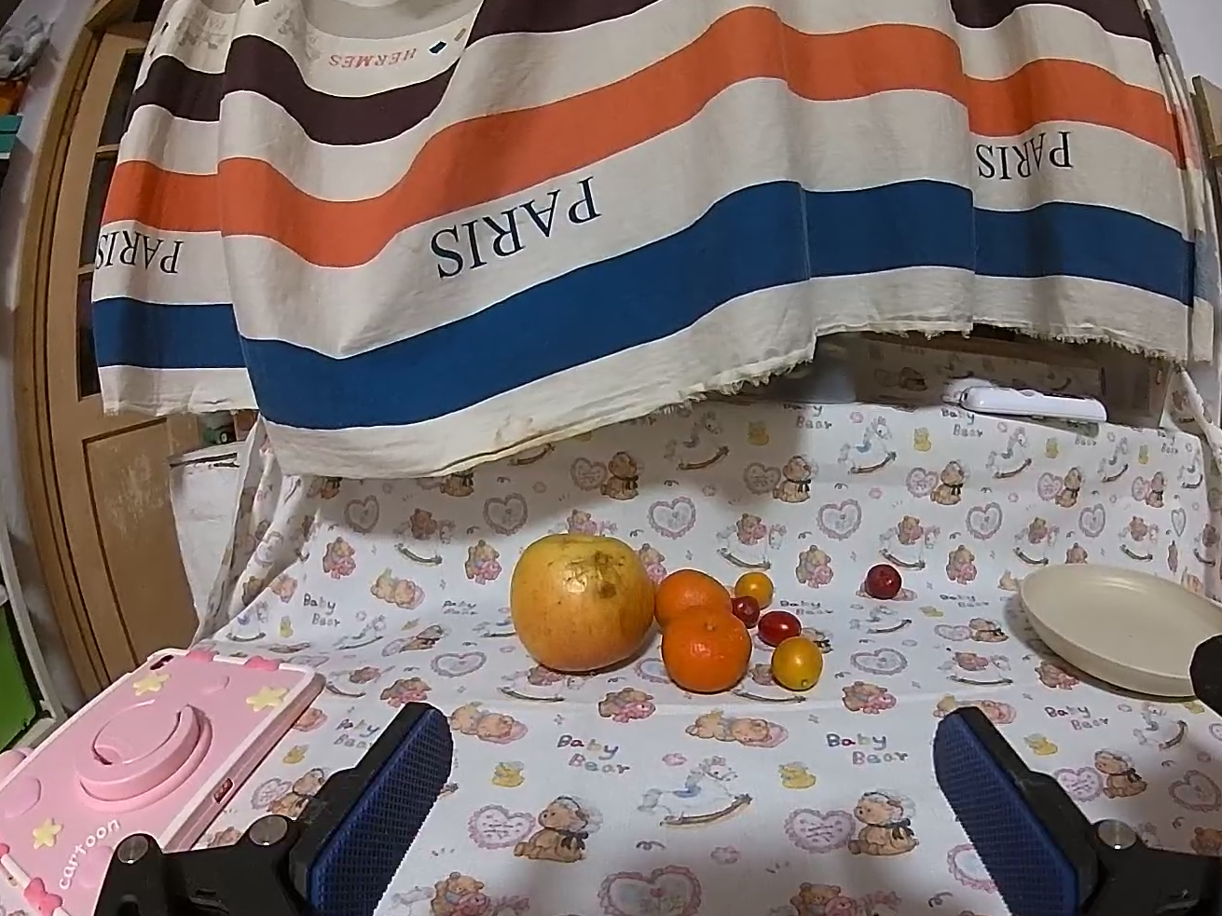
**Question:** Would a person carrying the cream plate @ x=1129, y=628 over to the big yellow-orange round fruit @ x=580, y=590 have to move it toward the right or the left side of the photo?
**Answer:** left

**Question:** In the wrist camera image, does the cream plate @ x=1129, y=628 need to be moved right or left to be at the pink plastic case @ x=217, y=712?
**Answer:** left

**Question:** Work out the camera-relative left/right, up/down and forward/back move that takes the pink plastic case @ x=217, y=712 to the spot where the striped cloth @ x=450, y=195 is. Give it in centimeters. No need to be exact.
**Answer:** right 13, then up 33, then forward 6

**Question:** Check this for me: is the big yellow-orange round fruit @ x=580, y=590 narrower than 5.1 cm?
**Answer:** No

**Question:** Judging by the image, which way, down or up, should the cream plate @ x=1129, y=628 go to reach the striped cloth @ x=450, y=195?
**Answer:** up

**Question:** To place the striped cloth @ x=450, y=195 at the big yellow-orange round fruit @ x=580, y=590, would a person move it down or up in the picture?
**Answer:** down

